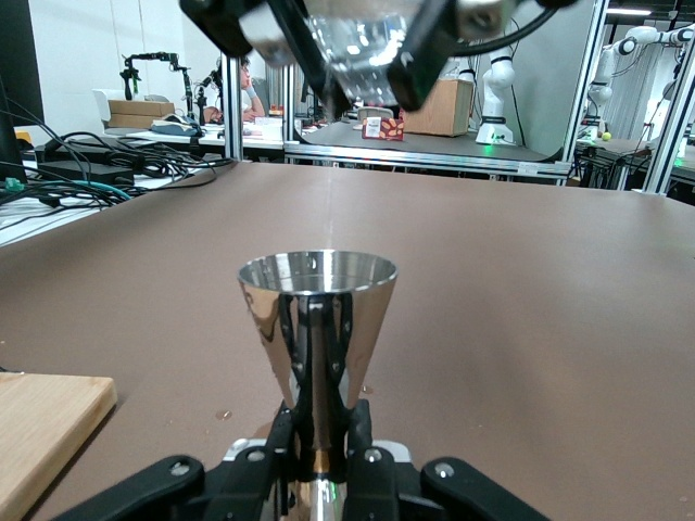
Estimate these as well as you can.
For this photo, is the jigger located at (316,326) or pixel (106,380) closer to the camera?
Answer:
The jigger located at (316,326) is nearer the lens.
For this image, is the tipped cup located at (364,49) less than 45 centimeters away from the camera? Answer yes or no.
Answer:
Yes.
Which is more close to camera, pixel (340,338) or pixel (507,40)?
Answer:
Pixel (340,338), I think.
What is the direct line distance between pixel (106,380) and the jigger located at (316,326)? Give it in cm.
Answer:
Straight line: 21.8 centimeters.
